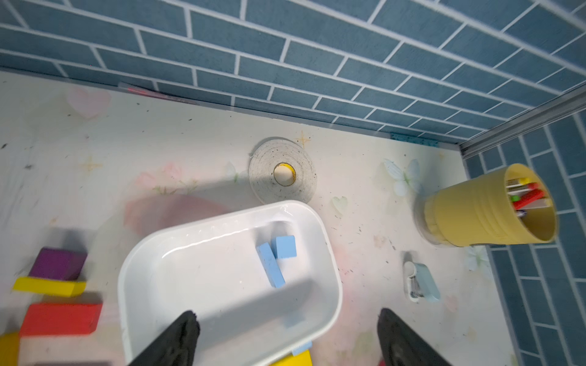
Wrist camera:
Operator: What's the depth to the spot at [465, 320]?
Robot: It's roughly 0.416 meters from the lens.
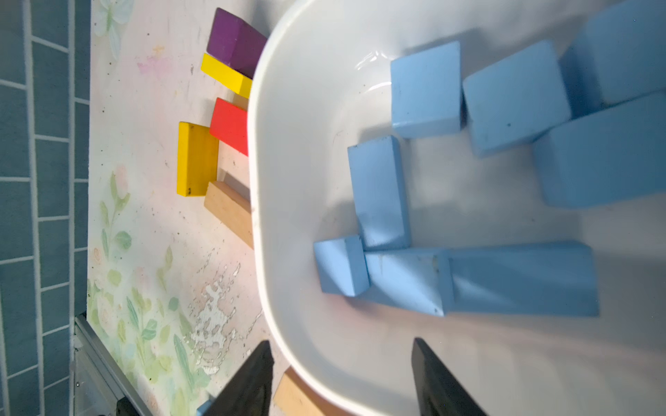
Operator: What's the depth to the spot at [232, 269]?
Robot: It's roughly 0.228 meters from the lens.
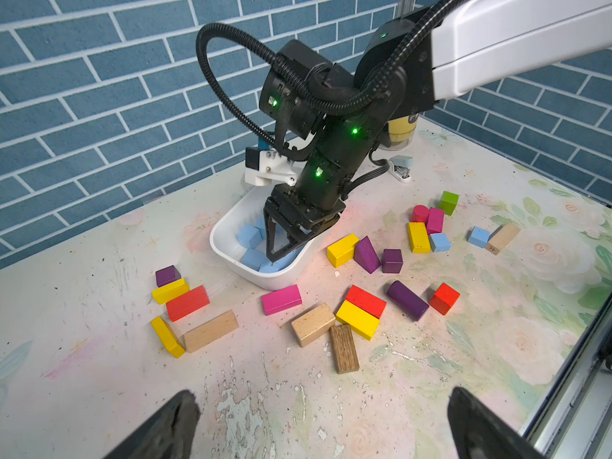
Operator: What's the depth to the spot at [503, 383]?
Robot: It's roughly 0.313 meters from the lens.
